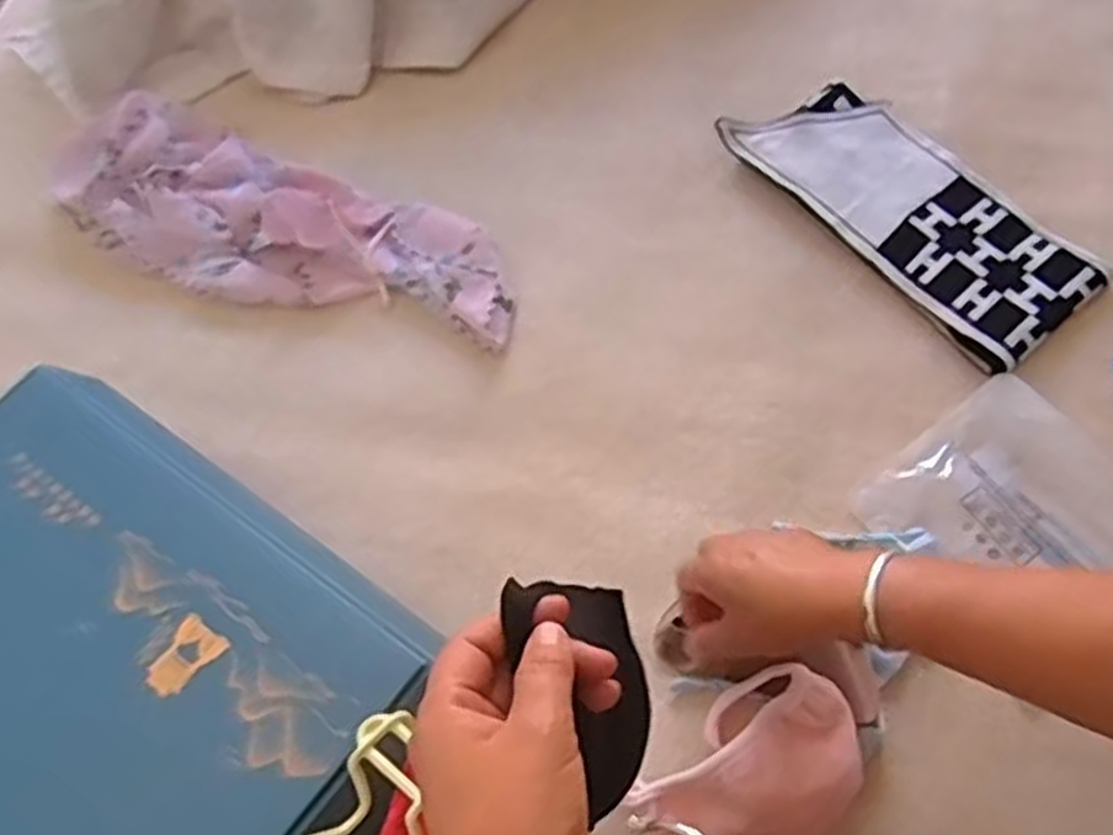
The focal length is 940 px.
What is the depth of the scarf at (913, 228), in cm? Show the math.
Opposite edges: (722, 120), (1014, 369)
Real size: about 29.8 cm
Apparent size = sqrt((1014 - 722)^2 + (369 - 120)^2) = 384 px
Depth = focal length * real size / apparent size = 940 * 29.8 / 384 = 72.9 cm
